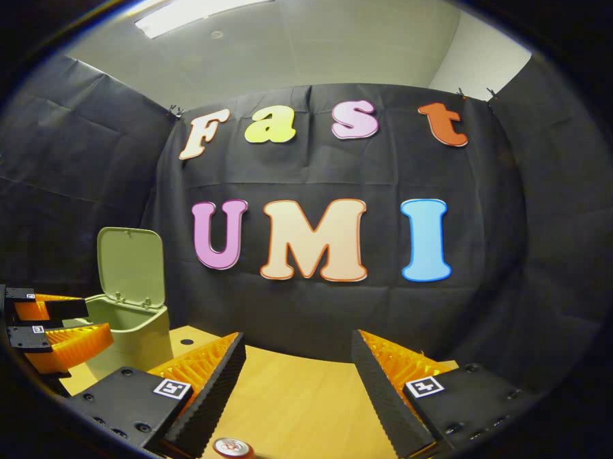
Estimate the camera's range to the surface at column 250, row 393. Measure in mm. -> Looking through the camera, the surface at column 250, row 393 is about 411 mm away.
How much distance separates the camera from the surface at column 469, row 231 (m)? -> The camera is separated from the surface at column 469, row 231 by 0.580 m.
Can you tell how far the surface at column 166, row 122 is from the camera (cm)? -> Relative to the camera, the surface at column 166, row 122 sits at a depth of 109.4 cm.
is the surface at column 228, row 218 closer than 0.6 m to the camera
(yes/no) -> No.
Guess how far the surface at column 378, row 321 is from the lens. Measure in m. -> The surface at column 378, row 321 sits 0.614 m from the camera.
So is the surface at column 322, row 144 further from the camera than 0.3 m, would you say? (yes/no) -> Yes.
